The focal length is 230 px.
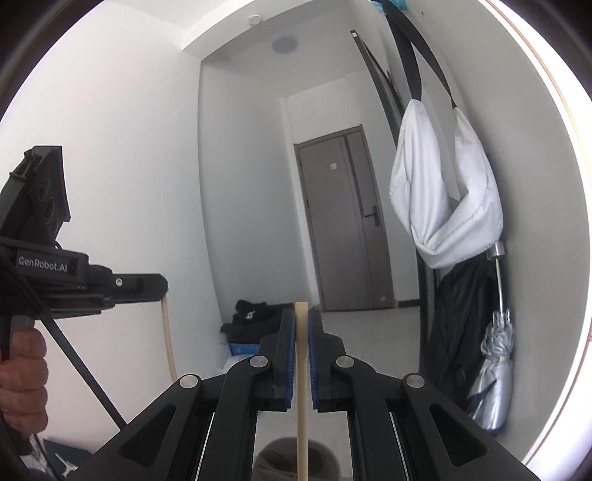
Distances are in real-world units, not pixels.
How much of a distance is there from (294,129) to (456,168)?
2665 mm

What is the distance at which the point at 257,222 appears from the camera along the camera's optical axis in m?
1.863

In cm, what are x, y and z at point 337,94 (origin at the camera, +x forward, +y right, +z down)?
(220.3, 41.3, -193.4)

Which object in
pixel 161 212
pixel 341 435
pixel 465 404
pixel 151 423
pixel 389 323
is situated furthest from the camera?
pixel 389 323

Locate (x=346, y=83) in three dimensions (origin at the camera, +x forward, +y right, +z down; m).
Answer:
(2.124, 0.526, -2.079)

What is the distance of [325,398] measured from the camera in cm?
6.5

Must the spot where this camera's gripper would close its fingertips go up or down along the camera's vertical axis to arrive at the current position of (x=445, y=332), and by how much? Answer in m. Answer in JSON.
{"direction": "down", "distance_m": 0.087}

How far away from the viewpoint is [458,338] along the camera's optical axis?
0.287 meters

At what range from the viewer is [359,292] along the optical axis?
246.4cm

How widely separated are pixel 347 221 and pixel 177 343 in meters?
1.993

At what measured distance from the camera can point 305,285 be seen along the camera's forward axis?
2520 millimetres

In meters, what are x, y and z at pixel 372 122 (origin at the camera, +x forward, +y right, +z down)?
(2.102, 0.759, -1.468)

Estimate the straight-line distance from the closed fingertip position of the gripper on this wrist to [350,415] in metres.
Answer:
0.072

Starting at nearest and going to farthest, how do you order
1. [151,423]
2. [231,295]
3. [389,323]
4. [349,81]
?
1. [151,423]
2. [231,295]
3. [389,323]
4. [349,81]

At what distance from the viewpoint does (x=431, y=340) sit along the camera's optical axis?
0.333m

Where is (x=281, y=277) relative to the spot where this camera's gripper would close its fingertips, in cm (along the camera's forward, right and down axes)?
(197.8, -19.8, 15.7)

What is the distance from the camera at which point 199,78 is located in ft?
4.184

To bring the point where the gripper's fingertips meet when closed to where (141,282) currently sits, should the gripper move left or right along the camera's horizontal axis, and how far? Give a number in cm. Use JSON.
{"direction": "left", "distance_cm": 11.2}

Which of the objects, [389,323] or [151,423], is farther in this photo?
[389,323]

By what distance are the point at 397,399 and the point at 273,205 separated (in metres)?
2.151

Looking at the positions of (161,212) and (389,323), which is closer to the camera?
(161,212)

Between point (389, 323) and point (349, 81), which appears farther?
point (349, 81)

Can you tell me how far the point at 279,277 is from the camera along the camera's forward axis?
2.063 meters

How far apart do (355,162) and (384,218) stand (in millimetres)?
688

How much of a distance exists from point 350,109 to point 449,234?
2539 millimetres

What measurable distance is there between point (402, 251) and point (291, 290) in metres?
1.198

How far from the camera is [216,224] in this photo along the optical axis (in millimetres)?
1440
